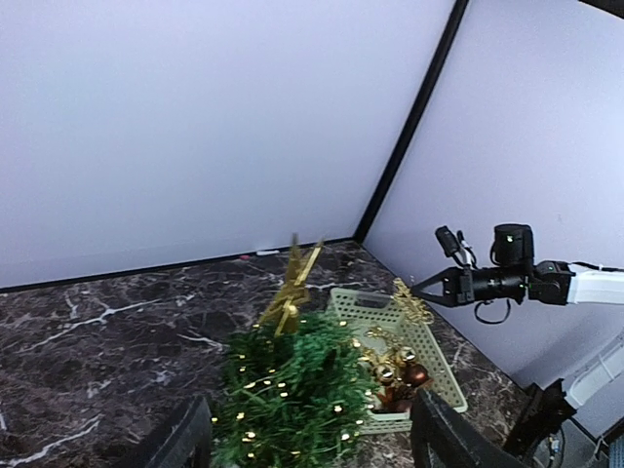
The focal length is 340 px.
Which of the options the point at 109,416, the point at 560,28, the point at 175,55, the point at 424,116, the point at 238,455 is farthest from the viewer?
the point at 424,116

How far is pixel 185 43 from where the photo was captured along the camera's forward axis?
0.458 metres

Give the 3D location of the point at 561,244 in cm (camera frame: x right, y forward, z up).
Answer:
(63.1, 65.4, -2.1)

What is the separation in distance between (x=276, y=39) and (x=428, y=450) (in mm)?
645

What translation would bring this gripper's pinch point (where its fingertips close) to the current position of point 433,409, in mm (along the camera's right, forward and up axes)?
(32, -15, 7)

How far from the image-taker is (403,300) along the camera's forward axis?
25.69 inches

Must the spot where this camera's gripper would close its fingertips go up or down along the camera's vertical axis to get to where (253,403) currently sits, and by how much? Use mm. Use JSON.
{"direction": "down", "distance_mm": 78}

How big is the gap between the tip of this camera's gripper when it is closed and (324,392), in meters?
0.164

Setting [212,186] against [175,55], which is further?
[212,186]

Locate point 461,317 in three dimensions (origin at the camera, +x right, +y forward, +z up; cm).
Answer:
(45.8, 88.1, -23.7)

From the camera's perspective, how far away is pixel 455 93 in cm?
82.2

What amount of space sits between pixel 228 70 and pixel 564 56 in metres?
0.791

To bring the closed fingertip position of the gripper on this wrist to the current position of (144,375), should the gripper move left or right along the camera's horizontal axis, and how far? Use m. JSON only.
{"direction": "left", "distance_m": 0.246}

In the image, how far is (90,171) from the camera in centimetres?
47.7

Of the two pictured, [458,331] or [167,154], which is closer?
[167,154]

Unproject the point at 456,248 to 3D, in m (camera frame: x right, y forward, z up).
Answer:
(0.265, 0.540, -0.022)

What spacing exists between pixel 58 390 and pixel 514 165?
1047 millimetres

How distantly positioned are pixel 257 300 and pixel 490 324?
2.101ft

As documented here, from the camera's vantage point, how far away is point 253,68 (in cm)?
56.2

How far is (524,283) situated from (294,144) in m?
0.547

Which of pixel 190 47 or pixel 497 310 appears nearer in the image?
pixel 190 47

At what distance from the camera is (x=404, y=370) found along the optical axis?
61.3 centimetres

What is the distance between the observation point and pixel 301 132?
726 millimetres

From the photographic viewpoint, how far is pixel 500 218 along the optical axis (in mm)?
775

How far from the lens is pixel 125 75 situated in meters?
0.428

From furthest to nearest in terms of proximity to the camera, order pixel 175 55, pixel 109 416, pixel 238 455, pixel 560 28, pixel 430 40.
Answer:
pixel 430 40 → pixel 560 28 → pixel 175 55 → pixel 109 416 → pixel 238 455

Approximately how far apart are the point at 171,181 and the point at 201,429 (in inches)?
22.72
